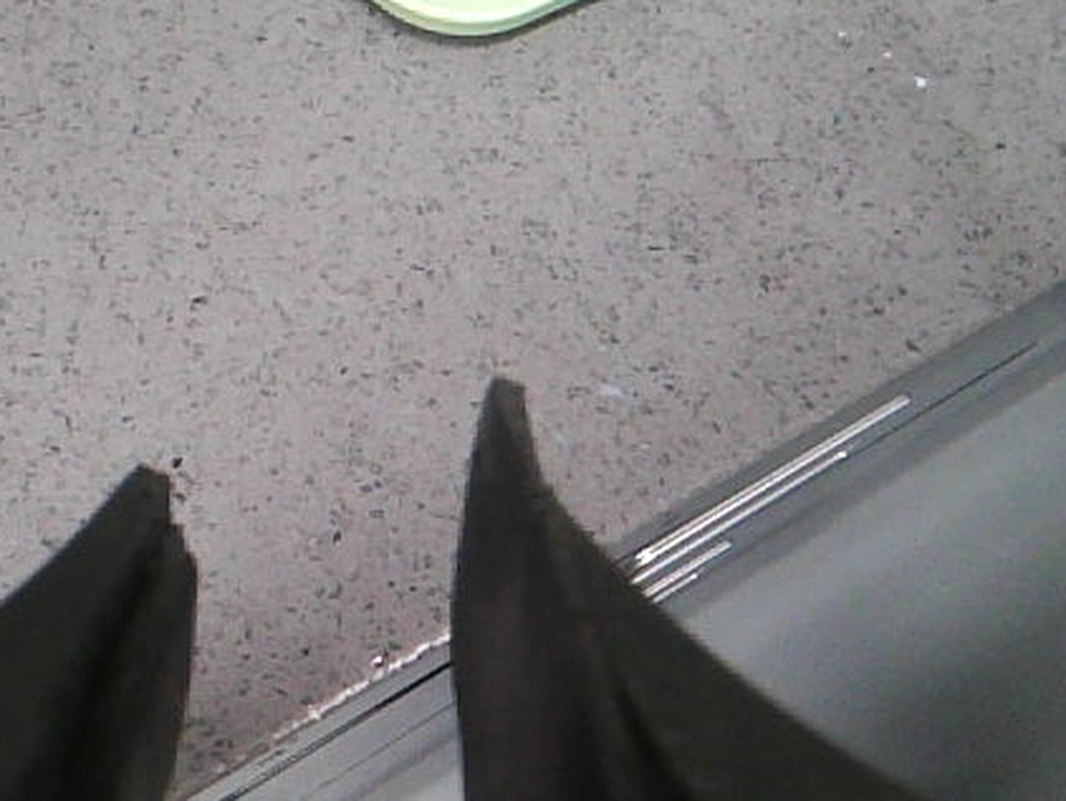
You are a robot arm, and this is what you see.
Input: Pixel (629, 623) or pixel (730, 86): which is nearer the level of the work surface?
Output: Pixel (730, 86)
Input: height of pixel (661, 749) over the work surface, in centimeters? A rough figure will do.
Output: 19cm
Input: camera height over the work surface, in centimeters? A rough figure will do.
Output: 27cm
